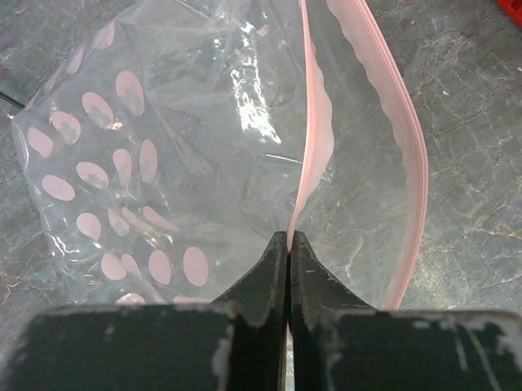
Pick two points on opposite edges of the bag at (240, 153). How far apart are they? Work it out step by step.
Physical size ≈ 39.7 cm
Edges: (18, 153), (424, 153)
Size in pixels = 424 − 18 = 406 px
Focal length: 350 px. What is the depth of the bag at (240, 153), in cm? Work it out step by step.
Depth = focal length × physical size / size in pixels = 350 × 39.7 / 406 = 34.2 cm
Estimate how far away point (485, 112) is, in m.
0.328
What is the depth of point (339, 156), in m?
0.334
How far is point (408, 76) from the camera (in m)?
0.333
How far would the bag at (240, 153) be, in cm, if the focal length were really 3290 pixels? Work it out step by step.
Depth = focal length × physical size / size in pixels = 3290 × 39.7 / 406 = 321.7 cm
